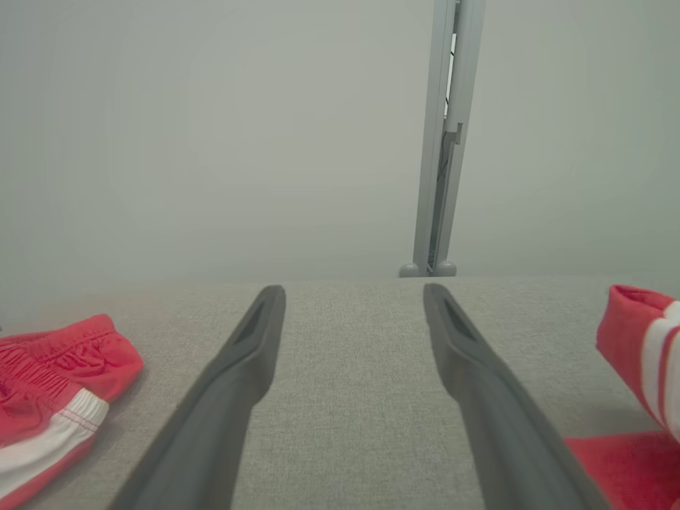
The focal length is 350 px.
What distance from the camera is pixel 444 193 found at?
0.638 metres

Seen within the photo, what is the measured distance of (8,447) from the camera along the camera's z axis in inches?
7.06

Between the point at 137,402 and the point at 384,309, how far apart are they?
215 millimetres

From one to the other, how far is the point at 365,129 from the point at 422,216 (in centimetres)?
18.7

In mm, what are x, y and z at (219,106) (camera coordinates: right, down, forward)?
(-193, -239, 581)

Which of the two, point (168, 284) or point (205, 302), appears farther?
point (168, 284)

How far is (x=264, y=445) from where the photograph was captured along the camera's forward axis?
0.678ft

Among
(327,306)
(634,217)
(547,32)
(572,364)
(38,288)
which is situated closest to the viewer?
(572,364)

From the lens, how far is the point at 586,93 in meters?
0.547

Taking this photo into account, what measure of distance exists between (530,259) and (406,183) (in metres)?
0.307

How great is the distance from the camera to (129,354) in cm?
26.3

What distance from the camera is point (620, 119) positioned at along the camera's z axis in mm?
558

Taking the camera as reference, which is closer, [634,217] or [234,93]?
[234,93]

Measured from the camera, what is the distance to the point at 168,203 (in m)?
0.658

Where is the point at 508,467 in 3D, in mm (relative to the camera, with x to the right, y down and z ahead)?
(28, 36, 55)

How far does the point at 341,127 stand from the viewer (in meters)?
0.586

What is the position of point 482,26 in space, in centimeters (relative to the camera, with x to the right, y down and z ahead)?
(21.6, -34.6, 52.0)

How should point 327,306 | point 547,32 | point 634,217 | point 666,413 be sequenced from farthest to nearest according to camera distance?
point 634,217 → point 547,32 → point 327,306 → point 666,413

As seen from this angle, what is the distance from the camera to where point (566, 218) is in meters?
0.641

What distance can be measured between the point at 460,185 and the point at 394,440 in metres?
0.524

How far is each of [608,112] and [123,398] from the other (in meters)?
0.761

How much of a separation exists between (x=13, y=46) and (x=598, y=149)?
97.1cm

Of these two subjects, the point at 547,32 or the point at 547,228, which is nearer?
the point at 547,32
